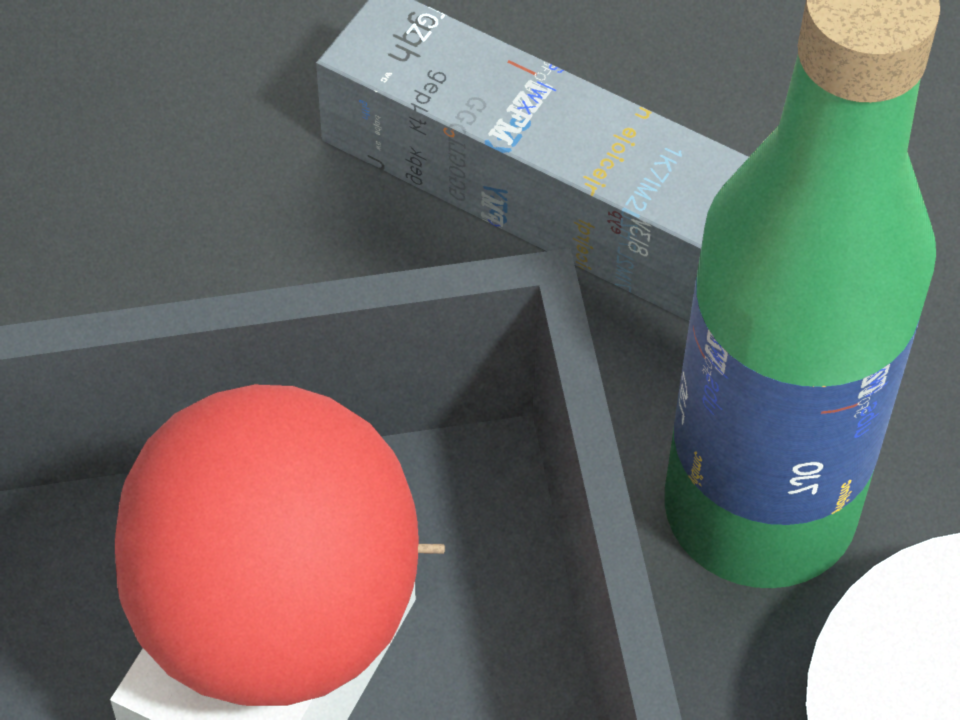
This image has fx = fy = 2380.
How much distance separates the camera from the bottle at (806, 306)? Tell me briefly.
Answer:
Looks like 59.3 centimetres.
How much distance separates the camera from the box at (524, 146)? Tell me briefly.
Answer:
Looks like 75.0 centimetres.
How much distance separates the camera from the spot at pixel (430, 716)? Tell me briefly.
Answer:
Looks like 68.8 centimetres.
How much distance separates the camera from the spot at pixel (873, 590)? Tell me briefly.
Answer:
Looks like 68.1 centimetres.
